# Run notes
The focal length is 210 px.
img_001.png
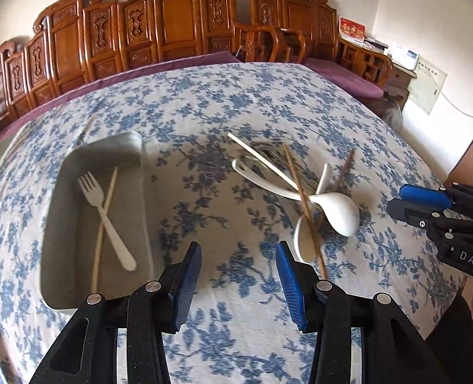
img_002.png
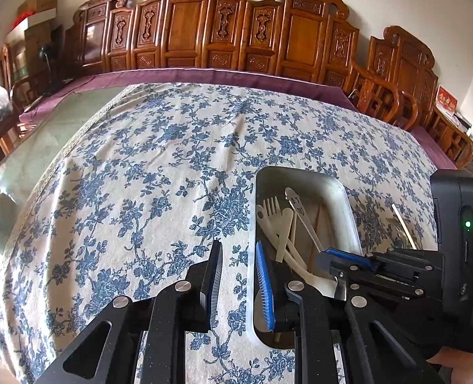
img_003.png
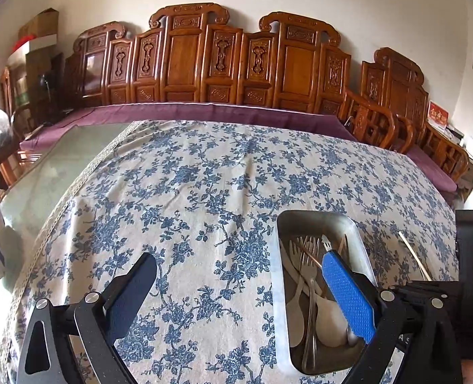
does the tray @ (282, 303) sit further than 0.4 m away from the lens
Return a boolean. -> False
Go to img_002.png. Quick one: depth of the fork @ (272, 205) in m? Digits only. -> 0.258
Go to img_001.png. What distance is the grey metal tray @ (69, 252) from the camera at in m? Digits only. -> 0.169
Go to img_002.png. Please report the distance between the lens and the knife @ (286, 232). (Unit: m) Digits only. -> 0.245
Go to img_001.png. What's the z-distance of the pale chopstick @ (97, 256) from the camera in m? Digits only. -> 0.181
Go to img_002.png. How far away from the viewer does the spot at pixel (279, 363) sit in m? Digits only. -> 0.152
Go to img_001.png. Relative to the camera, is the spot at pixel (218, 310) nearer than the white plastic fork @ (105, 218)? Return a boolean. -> True
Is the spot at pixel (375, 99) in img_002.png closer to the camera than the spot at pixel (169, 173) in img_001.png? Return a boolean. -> False
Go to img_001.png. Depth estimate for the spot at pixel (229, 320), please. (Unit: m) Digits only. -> 0.156
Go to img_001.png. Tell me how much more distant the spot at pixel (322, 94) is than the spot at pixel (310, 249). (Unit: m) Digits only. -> 0.284
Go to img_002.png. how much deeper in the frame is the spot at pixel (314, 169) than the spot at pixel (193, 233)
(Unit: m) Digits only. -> 0.104
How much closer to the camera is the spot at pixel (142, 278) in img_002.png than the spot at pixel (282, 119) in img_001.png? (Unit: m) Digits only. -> 0.159
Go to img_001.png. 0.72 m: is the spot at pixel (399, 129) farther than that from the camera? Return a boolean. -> True
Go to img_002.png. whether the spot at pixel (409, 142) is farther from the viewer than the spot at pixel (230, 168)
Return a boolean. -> True
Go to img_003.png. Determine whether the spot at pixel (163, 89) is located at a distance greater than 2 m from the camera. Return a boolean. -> False
